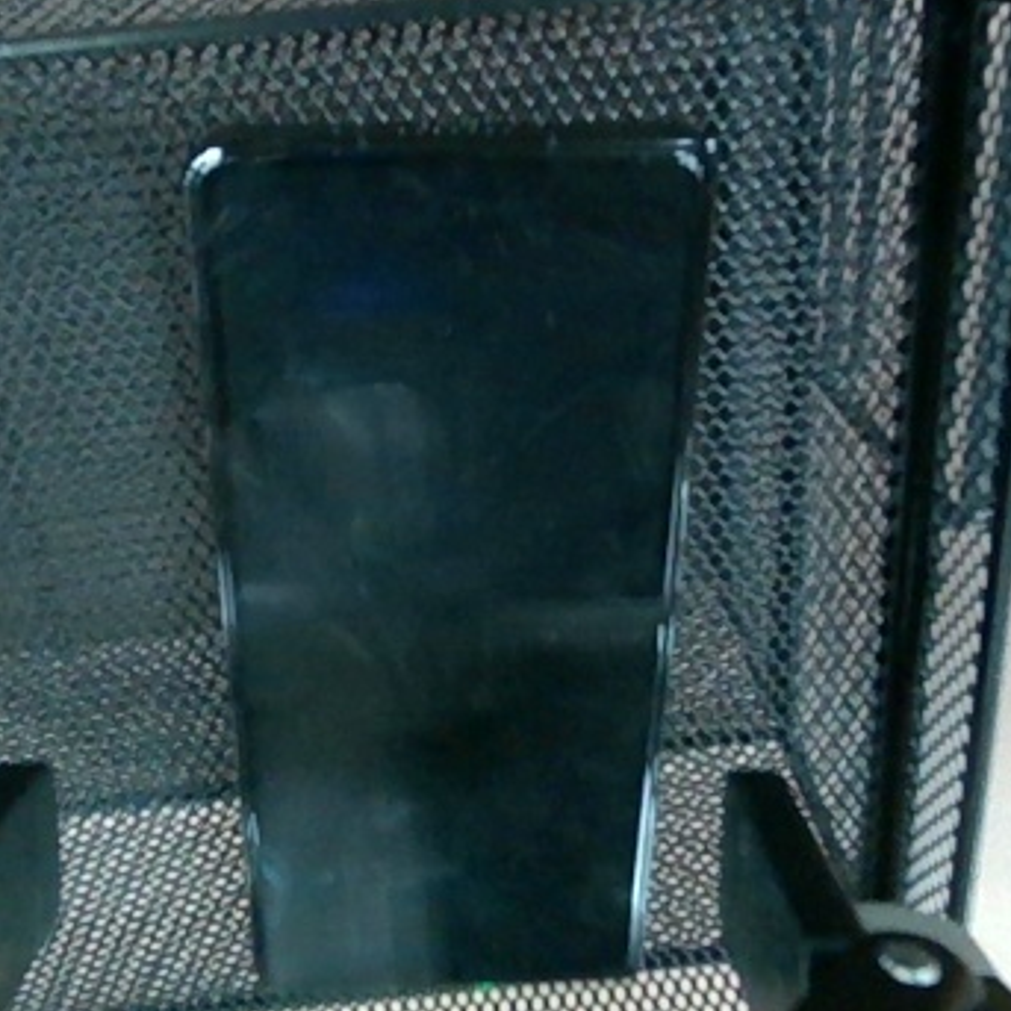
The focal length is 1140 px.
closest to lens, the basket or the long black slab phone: the basket
